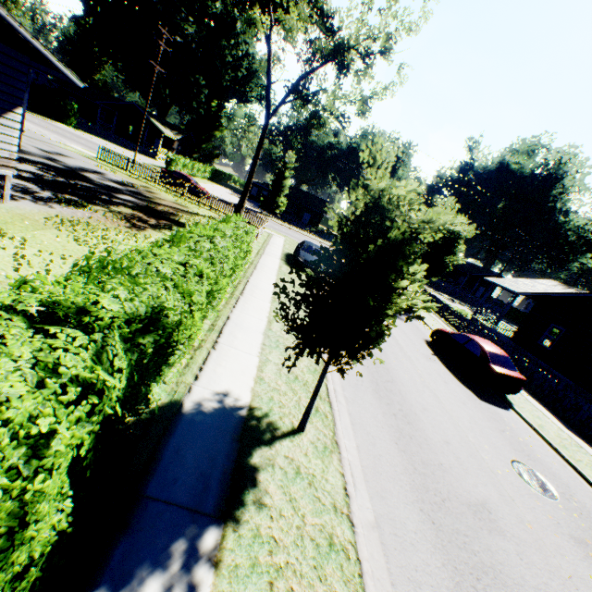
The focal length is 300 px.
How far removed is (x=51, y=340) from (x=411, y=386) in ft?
32.9

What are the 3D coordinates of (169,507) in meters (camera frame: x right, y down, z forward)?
(-1.56, 2.62, 3.67)

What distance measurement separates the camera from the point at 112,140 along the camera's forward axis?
163 feet

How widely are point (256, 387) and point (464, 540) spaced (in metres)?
4.64

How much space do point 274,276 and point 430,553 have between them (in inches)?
474

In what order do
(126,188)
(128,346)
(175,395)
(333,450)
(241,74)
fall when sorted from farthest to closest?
(241,74)
(126,188)
(333,450)
(175,395)
(128,346)

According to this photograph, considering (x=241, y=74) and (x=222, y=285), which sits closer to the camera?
(x=222, y=285)

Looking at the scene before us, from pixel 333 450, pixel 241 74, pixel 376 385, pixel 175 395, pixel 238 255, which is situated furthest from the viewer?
pixel 241 74

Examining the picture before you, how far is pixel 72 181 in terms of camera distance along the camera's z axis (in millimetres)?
15789

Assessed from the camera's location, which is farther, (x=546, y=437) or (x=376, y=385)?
(x=546, y=437)

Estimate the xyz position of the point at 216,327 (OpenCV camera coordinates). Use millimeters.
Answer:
(-2150, 868, 8047)

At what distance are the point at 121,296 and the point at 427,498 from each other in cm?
648

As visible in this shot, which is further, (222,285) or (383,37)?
(383,37)

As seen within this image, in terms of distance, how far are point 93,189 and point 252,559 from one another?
61.7ft

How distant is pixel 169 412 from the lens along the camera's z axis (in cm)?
493

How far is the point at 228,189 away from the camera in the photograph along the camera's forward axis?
195 feet

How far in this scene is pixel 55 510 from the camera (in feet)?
7.92

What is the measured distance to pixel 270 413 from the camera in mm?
5918

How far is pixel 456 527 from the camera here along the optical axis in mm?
5379

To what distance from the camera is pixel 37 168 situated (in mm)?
15234

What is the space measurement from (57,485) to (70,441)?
35 cm

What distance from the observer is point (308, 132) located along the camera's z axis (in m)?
70.1

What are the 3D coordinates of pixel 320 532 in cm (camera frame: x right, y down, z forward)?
(34, 332, 416)
